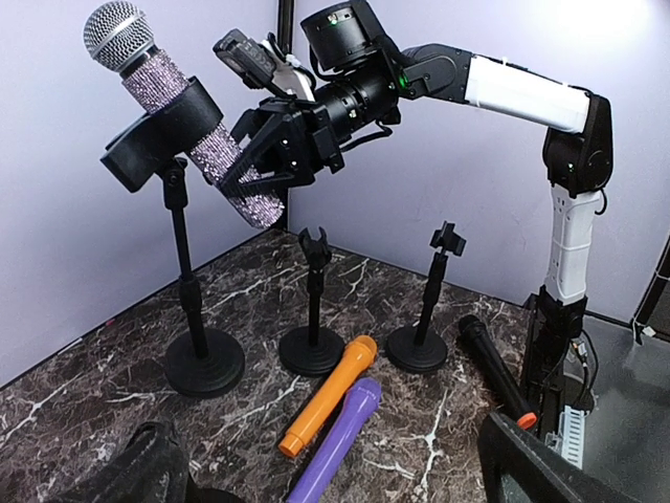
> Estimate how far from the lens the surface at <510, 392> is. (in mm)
472 mm
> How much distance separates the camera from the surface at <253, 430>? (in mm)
444 mm
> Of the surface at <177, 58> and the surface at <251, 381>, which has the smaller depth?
The surface at <251, 381>
